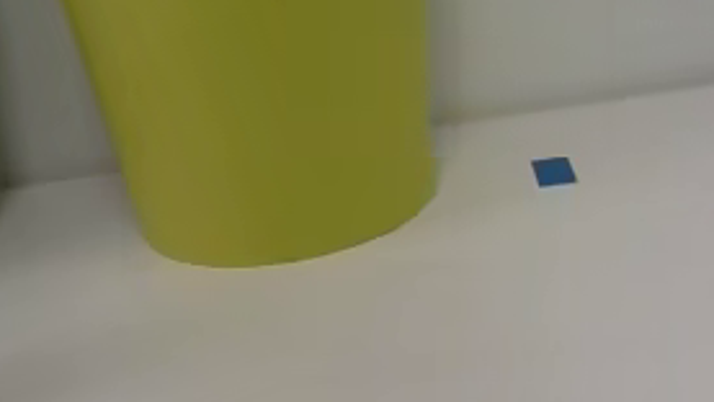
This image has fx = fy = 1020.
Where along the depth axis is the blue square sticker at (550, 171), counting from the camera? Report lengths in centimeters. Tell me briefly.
From the lens, the blue square sticker at (550, 171) is about 52.5 cm away.

